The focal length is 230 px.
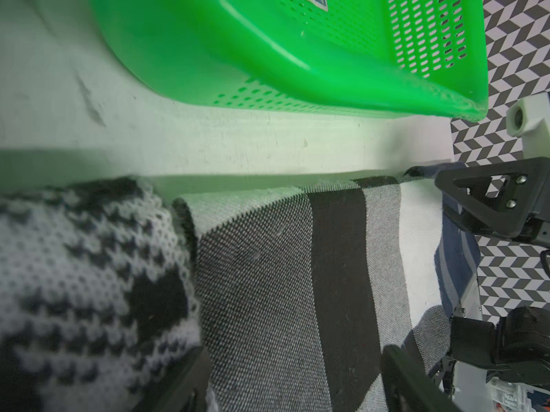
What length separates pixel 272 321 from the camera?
13.0 centimetres

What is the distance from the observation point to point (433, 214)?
315mm

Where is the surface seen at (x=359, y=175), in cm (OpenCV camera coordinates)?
(9.7, -3.3, 26.9)

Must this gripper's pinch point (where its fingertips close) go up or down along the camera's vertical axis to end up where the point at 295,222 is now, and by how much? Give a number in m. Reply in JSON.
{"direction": "up", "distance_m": 0.042}

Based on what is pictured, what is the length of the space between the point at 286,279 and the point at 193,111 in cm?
11.0

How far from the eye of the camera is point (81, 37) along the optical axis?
0.103m

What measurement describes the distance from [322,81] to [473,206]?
0.245 metres

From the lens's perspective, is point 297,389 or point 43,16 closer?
point 43,16

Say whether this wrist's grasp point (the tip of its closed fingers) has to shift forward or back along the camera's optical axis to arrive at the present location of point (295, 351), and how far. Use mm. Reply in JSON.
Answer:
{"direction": "forward", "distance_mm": 44}

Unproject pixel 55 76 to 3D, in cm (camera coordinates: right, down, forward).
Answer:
(-9.3, -5.2, 9.7)

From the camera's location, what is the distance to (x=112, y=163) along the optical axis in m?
0.108

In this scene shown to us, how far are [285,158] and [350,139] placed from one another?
0.353ft

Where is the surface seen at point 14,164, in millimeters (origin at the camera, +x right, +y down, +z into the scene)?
(-100, -15, 87)

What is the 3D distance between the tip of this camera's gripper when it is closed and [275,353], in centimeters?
4.3

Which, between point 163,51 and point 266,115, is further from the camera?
point 266,115

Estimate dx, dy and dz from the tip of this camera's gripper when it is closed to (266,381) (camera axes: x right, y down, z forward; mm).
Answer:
(-3, 37, 28)

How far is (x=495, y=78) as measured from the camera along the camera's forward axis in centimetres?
50.2

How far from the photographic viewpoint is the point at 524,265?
569mm

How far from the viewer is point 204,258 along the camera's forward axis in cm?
10.3

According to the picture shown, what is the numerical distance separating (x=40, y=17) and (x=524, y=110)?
38.3 cm

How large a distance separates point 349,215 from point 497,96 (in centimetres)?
57.6

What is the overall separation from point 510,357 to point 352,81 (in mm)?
417

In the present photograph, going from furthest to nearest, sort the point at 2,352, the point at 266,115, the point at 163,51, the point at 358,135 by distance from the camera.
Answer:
the point at 358,135, the point at 266,115, the point at 163,51, the point at 2,352

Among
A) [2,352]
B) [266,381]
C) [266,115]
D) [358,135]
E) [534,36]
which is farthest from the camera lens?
[534,36]

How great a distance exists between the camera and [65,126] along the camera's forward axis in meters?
0.098

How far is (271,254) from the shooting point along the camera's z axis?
0.432 feet

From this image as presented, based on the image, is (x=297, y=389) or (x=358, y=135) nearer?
(x=297, y=389)
